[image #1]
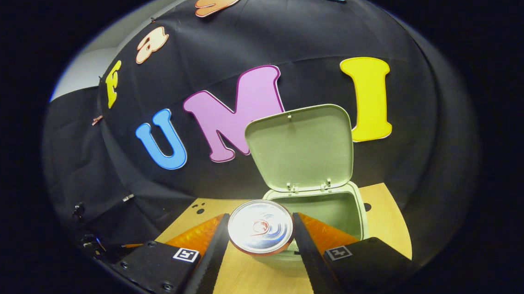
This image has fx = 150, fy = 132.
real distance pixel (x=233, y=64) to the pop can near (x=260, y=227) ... 45.4cm
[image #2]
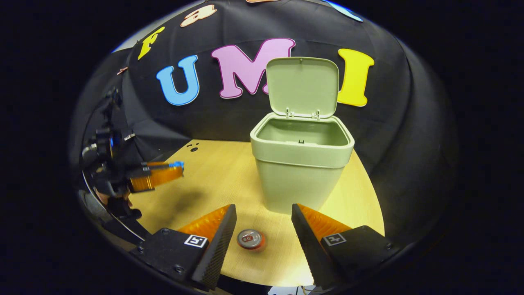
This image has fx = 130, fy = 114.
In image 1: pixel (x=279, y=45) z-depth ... 32.1cm
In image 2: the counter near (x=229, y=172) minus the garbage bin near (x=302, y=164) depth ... 33.4cm
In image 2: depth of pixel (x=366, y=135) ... 52.8cm
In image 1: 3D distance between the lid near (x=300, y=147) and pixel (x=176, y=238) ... 24.5cm
